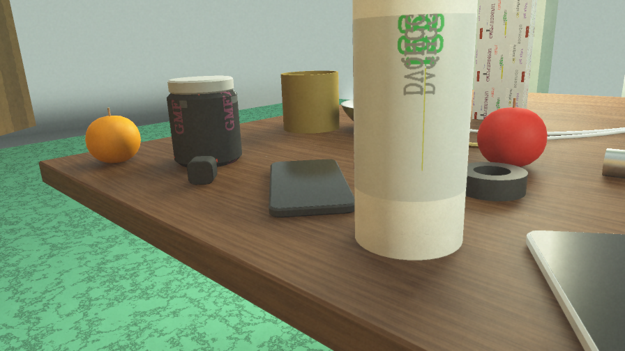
1. The plug @ [201, 170] and the mug @ [310, 101]: which is further from the camera?
mug
2. The surface at [553, 288] and the phone @ [308, 189]: which is further from the camera?
phone @ [308, 189]
3. The surface at [528, 121] and the surface at [440, 290]: which is further from the camera?
surface at [528, 121]
4. The surface at [156, 308] and the jar @ [204, 119]: which is further from the camera?
surface at [156, 308]
5. The surface at [496, 151] and the surface at [471, 203]: which is further from the camera?
surface at [496, 151]
6. Tell me the distance from the viewpoint to the surface at [158, 318]. In inches, please. Leave out the unit.
55.1
7. Not the pixel distance, the real one: how far is the phone @ [308, 189] from the mug @ [310, 101]? In inches, please. Leave out the unit.
11.9
8. how far the plug @ [201, 170] from the jar @ [204, 119]
In inches, please. Leave out the unit.
2.9
